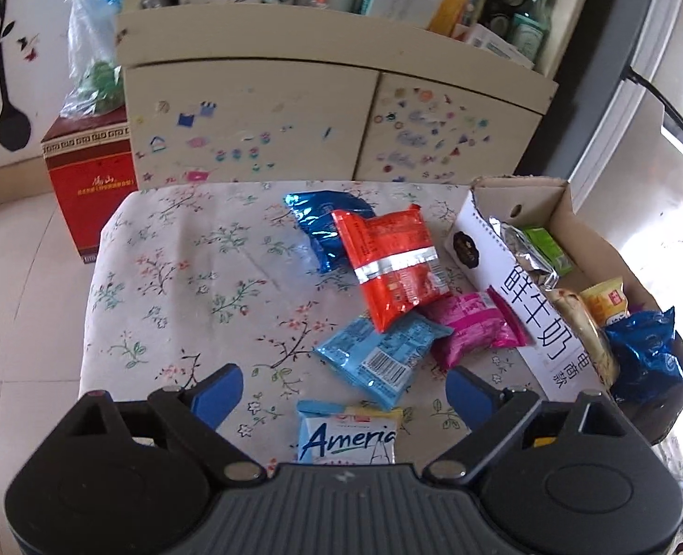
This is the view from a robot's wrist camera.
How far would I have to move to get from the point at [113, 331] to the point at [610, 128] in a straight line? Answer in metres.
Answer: Approximately 0.651 m.
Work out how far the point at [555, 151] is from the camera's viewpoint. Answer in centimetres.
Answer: Roughly 49.1 cm.
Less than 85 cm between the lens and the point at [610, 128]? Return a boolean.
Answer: True
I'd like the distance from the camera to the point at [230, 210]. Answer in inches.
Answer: About 14.2 in.
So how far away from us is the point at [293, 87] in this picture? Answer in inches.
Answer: Close to 12.8 in.
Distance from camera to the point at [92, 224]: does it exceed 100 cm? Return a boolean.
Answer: False
